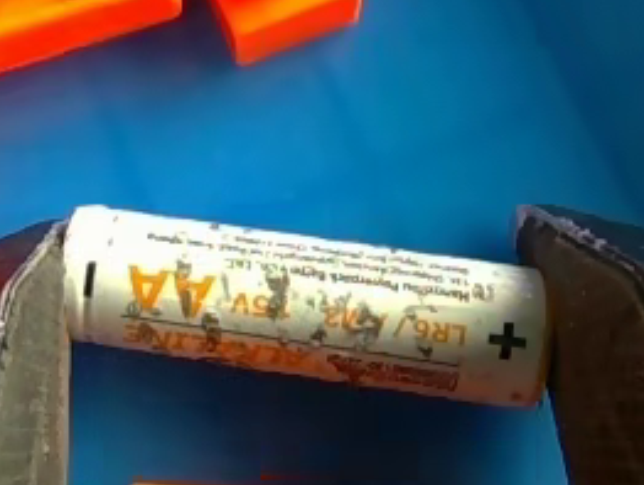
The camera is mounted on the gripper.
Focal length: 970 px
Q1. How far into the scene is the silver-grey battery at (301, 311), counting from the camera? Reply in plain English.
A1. The depth of the silver-grey battery at (301, 311) is 94 mm.

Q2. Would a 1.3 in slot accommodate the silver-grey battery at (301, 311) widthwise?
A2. Yes.

